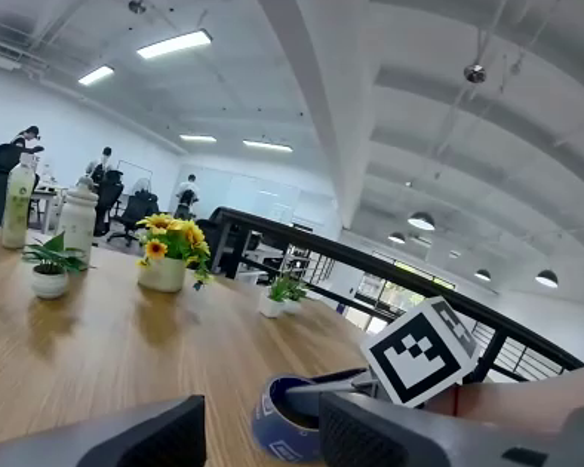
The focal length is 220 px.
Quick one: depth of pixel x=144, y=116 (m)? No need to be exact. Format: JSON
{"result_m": 4.68}
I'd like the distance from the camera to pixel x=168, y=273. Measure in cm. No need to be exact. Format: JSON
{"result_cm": 43}
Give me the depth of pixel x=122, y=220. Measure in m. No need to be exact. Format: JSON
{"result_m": 3.38}
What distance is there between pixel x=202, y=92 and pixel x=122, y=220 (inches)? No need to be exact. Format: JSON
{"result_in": 117}
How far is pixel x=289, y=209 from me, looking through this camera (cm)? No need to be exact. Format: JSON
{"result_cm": 539}
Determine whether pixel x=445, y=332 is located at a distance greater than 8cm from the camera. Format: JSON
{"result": true}
